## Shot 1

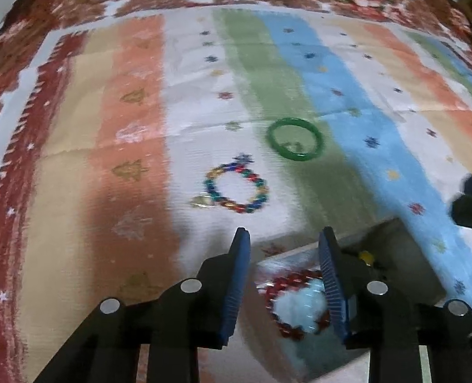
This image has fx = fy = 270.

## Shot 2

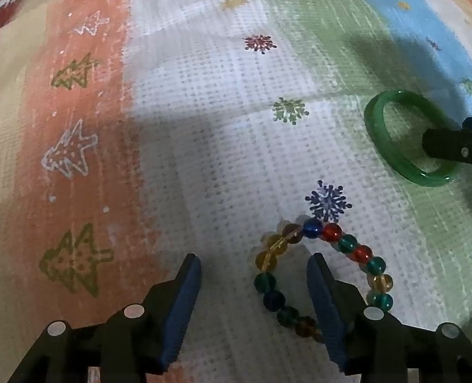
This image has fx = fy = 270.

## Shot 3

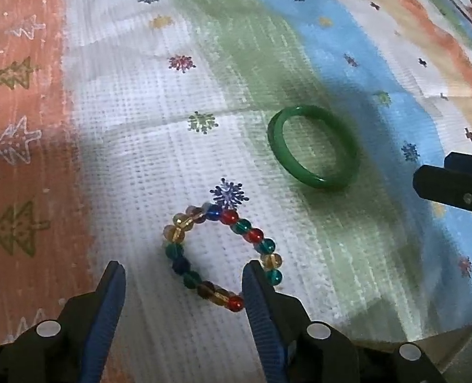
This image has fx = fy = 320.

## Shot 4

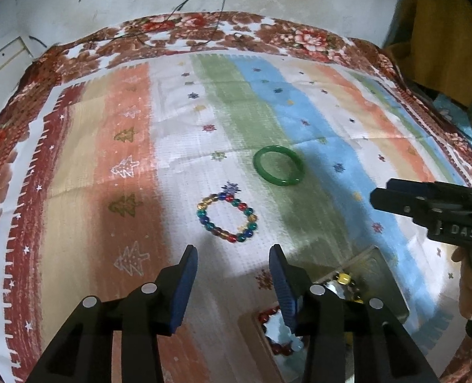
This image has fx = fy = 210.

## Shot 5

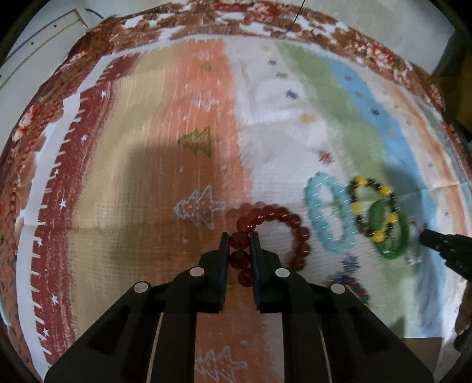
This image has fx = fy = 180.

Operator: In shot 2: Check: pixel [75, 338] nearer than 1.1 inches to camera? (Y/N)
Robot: N
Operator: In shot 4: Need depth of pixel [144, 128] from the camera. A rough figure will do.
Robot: Depth: 12 inches.
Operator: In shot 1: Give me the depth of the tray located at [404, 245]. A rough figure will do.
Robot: The tray located at [404, 245] sits about 8 inches away.
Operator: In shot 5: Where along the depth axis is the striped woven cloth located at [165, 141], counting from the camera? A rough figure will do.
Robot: Close to 7 inches.
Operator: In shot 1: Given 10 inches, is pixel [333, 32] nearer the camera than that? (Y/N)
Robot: N
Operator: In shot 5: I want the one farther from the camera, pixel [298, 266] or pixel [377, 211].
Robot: That would be pixel [377, 211].
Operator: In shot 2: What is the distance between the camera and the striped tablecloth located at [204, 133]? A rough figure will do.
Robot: I'd say 6 inches.
